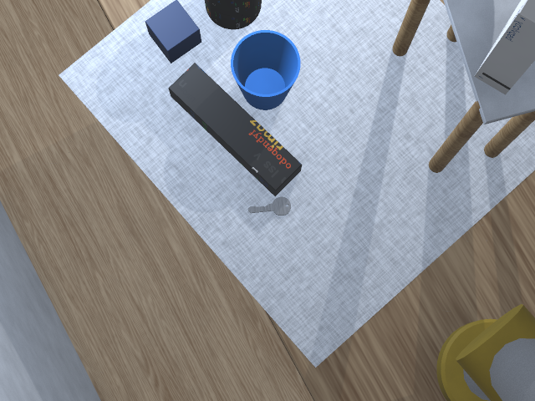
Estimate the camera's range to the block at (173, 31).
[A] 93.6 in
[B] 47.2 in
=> [B] 47.2 in
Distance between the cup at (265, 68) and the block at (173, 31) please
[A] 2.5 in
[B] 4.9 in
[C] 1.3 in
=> [B] 4.9 in
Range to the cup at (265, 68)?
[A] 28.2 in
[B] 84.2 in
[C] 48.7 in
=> [C] 48.7 in
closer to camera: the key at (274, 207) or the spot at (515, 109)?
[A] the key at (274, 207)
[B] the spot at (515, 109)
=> [B] the spot at (515, 109)
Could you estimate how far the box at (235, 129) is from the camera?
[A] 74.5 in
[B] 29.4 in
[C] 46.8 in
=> [C] 46.8 in
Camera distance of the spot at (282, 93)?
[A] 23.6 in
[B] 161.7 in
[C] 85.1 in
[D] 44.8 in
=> [D] 44.8 in
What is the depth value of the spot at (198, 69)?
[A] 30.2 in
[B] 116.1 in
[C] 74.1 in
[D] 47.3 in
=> [D] 47.3 in
